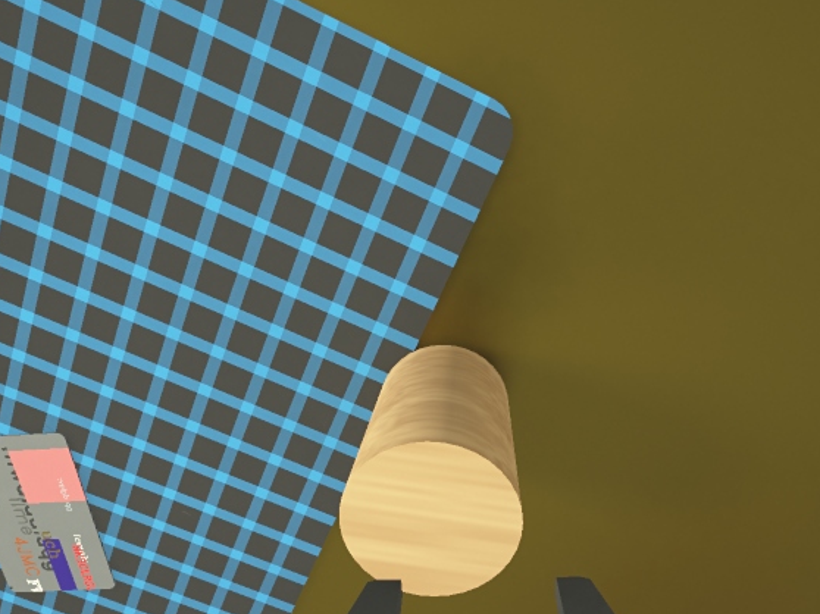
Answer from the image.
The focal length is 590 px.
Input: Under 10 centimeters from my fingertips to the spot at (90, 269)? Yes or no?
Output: No
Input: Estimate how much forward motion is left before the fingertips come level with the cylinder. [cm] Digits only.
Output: 4.8
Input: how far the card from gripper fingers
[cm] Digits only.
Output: 25.4
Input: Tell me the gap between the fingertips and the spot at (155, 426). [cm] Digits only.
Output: 19.4
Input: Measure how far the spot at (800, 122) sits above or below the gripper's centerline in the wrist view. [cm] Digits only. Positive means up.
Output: 8.6
